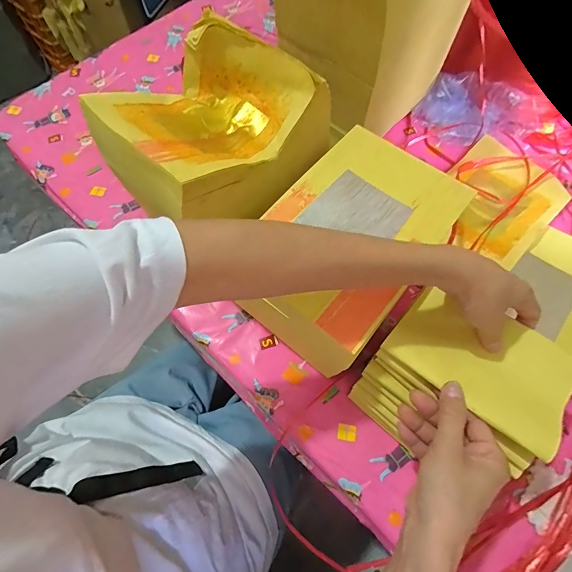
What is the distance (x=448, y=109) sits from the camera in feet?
1.955

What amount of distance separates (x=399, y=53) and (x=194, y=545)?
2.071 ft

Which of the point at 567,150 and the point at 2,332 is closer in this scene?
the point at 2,332

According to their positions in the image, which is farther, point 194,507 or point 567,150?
point 567,150

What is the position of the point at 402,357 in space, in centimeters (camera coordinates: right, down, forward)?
(11.0, 6.8, 33.8)

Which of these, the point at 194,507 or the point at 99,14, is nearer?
the point at 194,507

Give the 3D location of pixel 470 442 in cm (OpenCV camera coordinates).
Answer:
(15.9, 13.4, 30.8)

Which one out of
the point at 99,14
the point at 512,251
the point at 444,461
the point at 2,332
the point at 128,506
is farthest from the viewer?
the point at 99,14

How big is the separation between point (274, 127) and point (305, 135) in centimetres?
3.9

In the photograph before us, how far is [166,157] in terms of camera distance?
33.2cm

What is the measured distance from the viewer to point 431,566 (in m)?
0.254

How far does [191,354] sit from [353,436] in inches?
13.94

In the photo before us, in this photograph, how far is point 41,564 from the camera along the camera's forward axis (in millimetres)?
190

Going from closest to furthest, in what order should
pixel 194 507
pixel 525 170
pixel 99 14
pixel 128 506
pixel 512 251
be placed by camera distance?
pixel 128 506
pixel 194 507
pixel 512 251
pixel 525 170
pixel 99 14

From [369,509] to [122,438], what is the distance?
1.162 ft

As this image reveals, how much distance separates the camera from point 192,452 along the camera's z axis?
20.91 inches

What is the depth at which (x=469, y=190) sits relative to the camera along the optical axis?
384 mm

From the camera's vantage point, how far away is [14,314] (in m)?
0.169

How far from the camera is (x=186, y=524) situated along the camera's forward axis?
406 millimetres

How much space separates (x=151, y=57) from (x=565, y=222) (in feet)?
2.446

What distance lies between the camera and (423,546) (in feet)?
0.852

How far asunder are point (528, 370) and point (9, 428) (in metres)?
0.429

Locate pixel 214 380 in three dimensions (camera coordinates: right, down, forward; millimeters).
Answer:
(-135, 177, 672)
